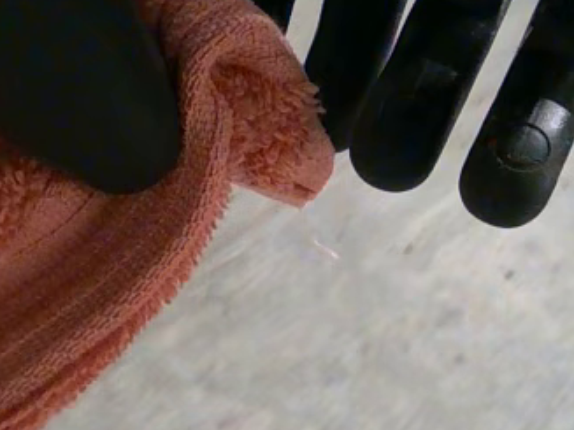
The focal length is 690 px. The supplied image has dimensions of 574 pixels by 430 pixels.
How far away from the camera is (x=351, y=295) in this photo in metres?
0.72

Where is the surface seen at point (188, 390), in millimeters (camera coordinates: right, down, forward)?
(-91, 162, 644)

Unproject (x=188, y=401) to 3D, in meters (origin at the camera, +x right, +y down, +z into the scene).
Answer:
(-0.090, 0.171, 0.639)

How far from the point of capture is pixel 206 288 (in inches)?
27.56

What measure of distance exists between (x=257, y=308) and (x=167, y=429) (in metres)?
0.14

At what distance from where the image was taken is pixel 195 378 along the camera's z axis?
0.65m

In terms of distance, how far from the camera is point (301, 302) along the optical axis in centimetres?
70.5

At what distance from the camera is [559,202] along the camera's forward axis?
0.81 m

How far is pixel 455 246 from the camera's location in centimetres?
76.2

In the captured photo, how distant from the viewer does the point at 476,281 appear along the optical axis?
743 mm

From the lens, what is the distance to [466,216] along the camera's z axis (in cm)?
78.8

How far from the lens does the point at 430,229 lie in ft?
2.53

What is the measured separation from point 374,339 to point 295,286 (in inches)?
3.76

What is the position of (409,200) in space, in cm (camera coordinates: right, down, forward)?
(14.0, -1.6, 78.7)
